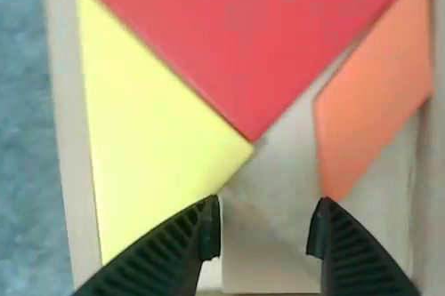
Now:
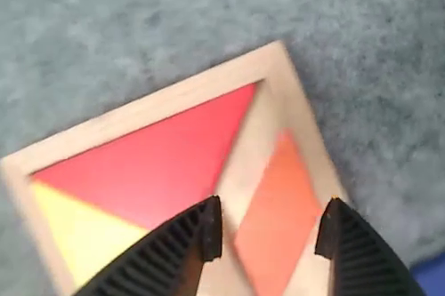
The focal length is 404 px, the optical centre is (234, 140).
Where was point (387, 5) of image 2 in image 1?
out of view
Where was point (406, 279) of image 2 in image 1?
on the gripper
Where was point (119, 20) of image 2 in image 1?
out of view
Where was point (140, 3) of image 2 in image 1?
out of view
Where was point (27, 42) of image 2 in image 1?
out of view
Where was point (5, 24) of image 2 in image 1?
out of view
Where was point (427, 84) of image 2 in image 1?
out of view
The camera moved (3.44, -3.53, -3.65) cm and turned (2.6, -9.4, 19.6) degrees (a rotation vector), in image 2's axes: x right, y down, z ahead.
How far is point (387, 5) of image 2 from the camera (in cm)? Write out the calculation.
In image 1: out of view, so can't triangulate
Depth by eye: about 14.8 cm
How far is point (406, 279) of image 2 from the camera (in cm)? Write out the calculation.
In image 1: it moves with the camera, so can't triangulate
Depth by eye: about 9.0 cm
